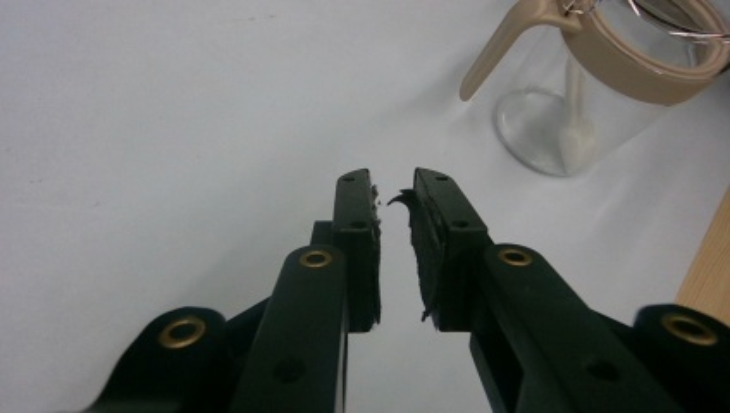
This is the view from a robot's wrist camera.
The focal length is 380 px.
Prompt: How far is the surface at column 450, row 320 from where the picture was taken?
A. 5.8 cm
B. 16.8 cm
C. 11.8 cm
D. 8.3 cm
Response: D. 8.3 cm

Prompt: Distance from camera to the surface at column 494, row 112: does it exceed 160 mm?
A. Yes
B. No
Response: A. Yes

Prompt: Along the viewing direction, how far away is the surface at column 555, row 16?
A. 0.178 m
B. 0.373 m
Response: A. 0.178 m

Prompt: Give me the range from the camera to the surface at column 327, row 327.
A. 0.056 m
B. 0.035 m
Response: A. 0.056 m

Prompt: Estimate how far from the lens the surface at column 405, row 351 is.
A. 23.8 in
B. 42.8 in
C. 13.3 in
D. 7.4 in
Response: D. 7.4 in

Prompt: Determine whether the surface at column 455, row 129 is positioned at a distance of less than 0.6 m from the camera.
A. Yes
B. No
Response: A. Yes

